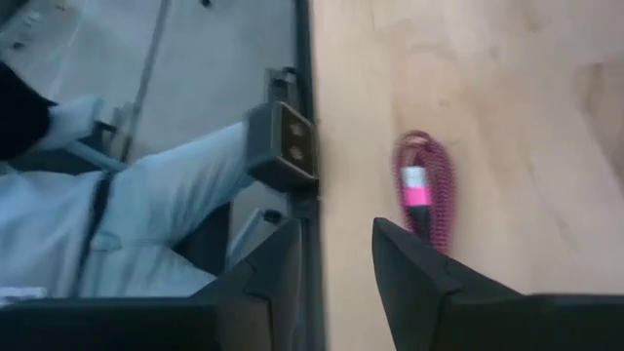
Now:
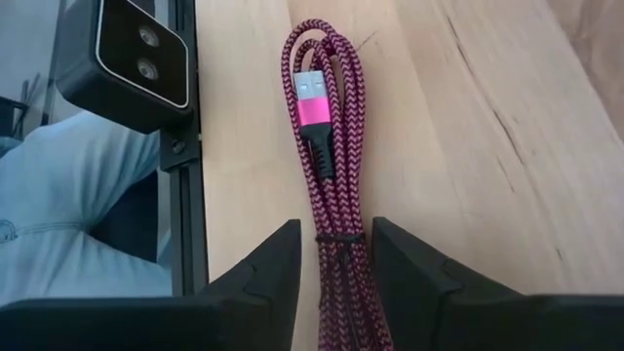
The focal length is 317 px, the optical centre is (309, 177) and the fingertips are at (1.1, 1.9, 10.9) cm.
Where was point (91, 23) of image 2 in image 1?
[273, 128]
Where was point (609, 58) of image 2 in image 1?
out of view
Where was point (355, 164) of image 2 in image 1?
[445, 234]
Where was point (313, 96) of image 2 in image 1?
[417, 185]
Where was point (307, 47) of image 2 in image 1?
[411, 147]
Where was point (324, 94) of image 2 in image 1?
[425, 184]
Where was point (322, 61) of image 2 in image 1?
[422, 159]
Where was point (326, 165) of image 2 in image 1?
[424, 234]
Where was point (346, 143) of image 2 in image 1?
[439, 218]
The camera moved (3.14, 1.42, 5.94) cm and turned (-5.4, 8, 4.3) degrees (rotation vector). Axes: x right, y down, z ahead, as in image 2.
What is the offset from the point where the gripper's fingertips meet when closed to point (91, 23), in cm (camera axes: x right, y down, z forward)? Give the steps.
Match in image 1: (273, 128)
Lens distortion: small
Without the rotation = (273, 128) rotated by (5.4, -8, -4.3) degrees = (221, 100)
Disparity in x = 221 - 91 = 130 px
Pixels from centre = 221 - 309 = -88 px
Depth = (focal length * move right - pixels from centre * move ahead) / disparity = (317 * 3.14 - (-88) * 5.94) / 130 = (995.38 - (-522.72)) / 130 = 1518.1 / 130 = 11.7 cm
Right of the camera ≈ -8.2 cm
Down from the camera ≈ -5.7 cm
Offset = (right, down, depth) - fingertips = (-8.2, -5.7, 11.7) - (1.1, 1.9, 10.9) = (-9.3, -7.6, 0.8) cm
Between the fingers? no
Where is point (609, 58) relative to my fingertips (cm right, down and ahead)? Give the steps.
Match in image 1: out of view, so can't triangulate
Depth by eye ≈ 9.3 cm
Right of the camera = (x - centre x) * depth / focal length = (609 - 309) * 9.3 / 317 = 8.8 cm
Down from the camera = (y - centre y) * depth / focal length = (58 - 177) * 9.3 / 317 = -3.5 cm
Offset = (right, down, depth) - fingertips = (8.8, -3.5, 9.3) - (1.1, 1.9, 10.9) = (7.7, -5.4, -1.6) cm
Between the fingers? no
